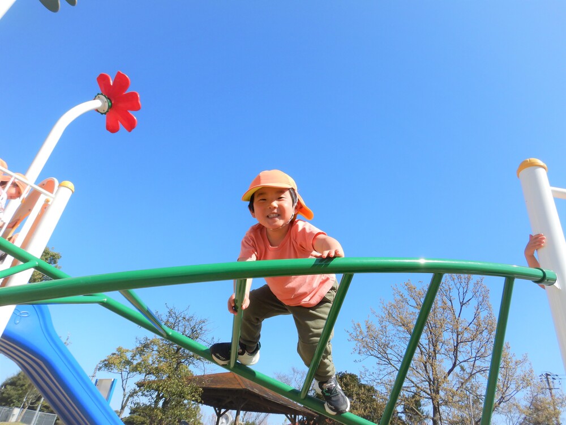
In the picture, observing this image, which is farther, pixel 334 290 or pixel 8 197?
pixel 8 197

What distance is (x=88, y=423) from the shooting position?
279 cm

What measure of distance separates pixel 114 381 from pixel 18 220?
223 inches

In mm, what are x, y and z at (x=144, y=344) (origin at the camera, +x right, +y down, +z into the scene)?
(-4179, 3975, 11375)

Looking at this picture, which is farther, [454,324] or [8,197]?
[454,324]

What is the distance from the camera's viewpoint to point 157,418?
9969 mm

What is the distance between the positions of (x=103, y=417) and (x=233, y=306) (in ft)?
7.75

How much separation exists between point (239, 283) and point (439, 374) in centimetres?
1201

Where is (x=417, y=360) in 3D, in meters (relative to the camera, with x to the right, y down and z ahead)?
(4.04, 4.43, 11.33)

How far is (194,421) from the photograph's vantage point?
1053 centimetres

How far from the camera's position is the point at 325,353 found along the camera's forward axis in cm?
138

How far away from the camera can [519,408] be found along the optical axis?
10648 millimetres

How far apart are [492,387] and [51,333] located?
2861mm

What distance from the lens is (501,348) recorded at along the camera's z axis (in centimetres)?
104

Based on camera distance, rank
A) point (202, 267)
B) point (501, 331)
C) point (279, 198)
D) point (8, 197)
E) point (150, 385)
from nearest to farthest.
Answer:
point (202, 267), point (501, 331), point (279, 198), point (8, 197), point (150, 385)

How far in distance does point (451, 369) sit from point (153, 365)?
341 inches

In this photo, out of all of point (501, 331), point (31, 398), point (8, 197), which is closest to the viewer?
point (501, 331)

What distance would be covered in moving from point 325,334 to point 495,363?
48 centimetres

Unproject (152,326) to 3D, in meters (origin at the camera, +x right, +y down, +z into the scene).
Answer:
(-0.53, 0.47, 1.55)

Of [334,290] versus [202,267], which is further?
[334,290]

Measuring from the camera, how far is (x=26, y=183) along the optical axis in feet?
8.23

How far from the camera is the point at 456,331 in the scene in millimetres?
11328

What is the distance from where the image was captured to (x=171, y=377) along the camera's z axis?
10.5 meters
